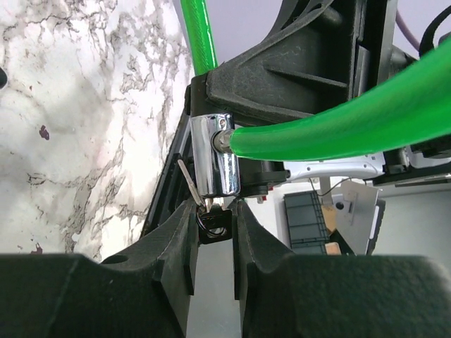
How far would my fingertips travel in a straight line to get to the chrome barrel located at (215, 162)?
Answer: Approx. 0.031 metres
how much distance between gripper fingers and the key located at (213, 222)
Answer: Approx. 0.013 metres
